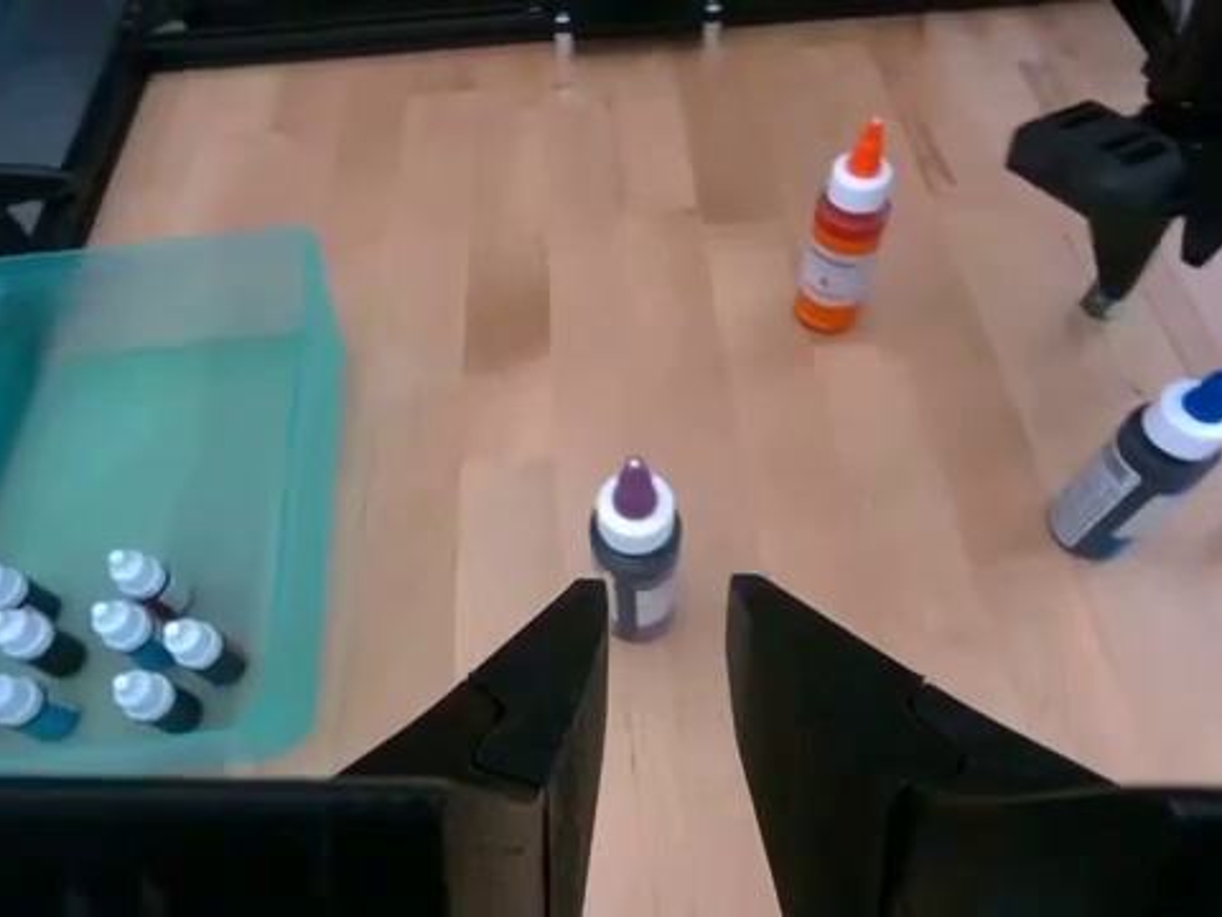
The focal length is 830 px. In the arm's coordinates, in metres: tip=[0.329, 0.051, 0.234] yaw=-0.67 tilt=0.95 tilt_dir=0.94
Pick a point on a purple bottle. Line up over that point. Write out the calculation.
Purple bottle: pixel (637, 546)
Spot straight below the gripper: (665, 880)
Gap right in the image ≈ -0.005 m
Gap up in the image ≈ 0.094 m
Image right, in the arm's axes = (cos(yaw), sin(yaw)) = (cos(-0.67), sin(-0.67)) = (0.784, -0.621)
Image up, in the arm's axes = (-sin(yaw), cos(yaw)) = (0.621, 0.784)
Move = gap right × image right + gap up × image up = -0.005 × (0.784, -0.621) + 0.094 × (0.621, 0.784) = (0.054, 0.077) m
New position = tip + move = (0.329, 0.051) + (0.054, 0.077) = (0.383, 0.128) m
Length of the move = √(0.054² + 0.077²) = 0.094 m
Lined up before the move (within 0.02 m)? 0.094 ≥ 0.02, so no
